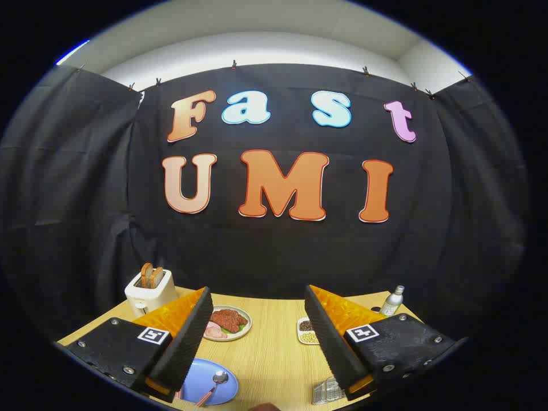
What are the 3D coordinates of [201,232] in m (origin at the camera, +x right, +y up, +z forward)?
(-0.335, -0.143, 0.810)

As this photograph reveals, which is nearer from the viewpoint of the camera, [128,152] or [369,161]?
[369,161]

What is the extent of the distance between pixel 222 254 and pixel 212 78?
1.080 m

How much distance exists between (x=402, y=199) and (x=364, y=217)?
8.78 inches

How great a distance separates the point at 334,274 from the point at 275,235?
33.9 centimetres

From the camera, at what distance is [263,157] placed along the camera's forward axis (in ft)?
2.495

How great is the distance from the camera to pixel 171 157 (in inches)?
31.61

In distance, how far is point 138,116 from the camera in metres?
0.806

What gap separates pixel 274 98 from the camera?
74.6cm

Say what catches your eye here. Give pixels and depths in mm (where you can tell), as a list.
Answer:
- light wooden table [271, 342]: 413 mm
- small bottle [393, 301]: 405 mm
- blue plate [225, 394]
- white toaster [150, 294]: 378 mm
- wire cutlery holder [327, 391]

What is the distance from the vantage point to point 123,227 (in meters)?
0.757

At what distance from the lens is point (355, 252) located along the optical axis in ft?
2.448

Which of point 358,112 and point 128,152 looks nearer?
point 358,112

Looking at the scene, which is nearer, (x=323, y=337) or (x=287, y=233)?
(x=323, y=337)

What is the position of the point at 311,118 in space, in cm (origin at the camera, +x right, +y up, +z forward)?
(17.2, 44.2, 73.7)

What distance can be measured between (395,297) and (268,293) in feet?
1.891

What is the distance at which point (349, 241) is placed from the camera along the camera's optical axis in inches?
29.39

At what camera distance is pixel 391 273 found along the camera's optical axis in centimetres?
73.3
